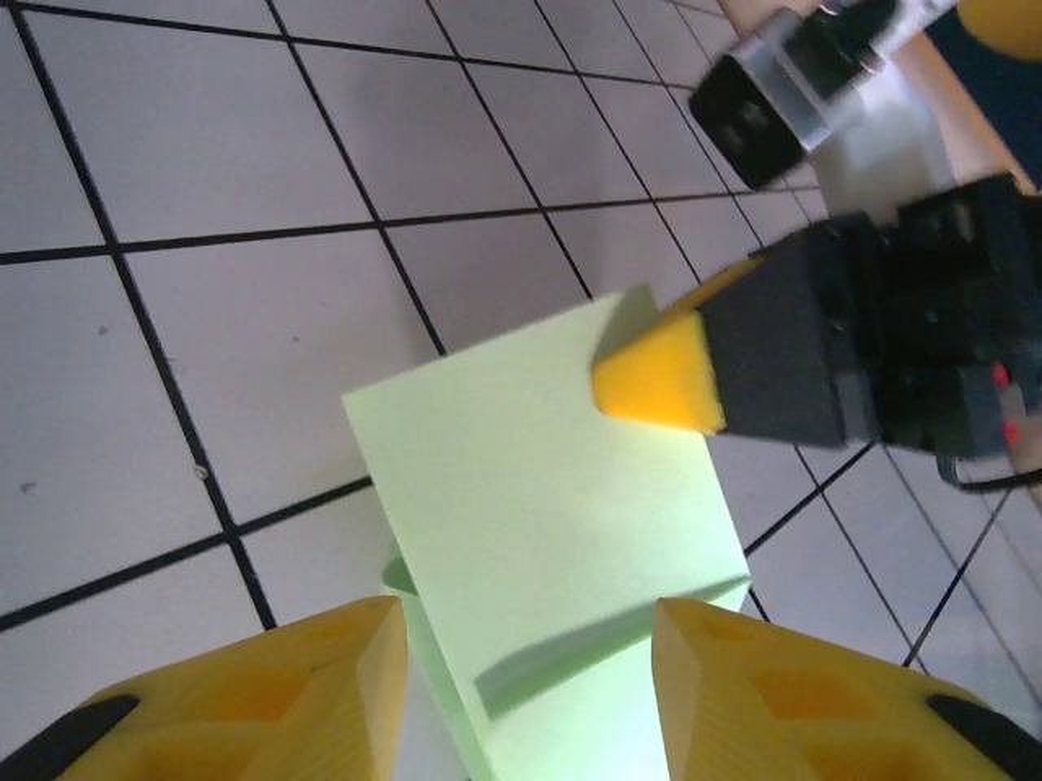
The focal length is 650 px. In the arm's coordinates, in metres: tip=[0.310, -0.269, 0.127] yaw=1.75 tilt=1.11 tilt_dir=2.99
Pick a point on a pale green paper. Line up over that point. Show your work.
Pale green paper: at (547, 516)
Going straight down, the gripper lands at: (286, 701)
Offset right in the image ≈ 0.052 m
Offset up in the image ≈ 0.048 m
Image right, in the arm's axes = (cos(yaw), sin(yaw)) = (cos(1.75), sin(1.75)) = (-0.178, 0.984)
Image up, in the arm's axes = (-sin(yaw), cos(yaw)) = (-0.984, -0.178)
Move = offset right * image right + offset up * image up = 0.052 * (-0.178, 0.984) + 0.048 * (-0.984, -0.178) = (-0.056, 0.043) m
Goal = tip + move = (0.310, -0.269) + (-0.056, 0.043) = (0.254, -0.226) m
Length of the move = sqrt((-0.056)^2 + 0.043^2) = 0.071 m
Lined up already (within 0.02 m)? 0.071 >= 0.02, so no
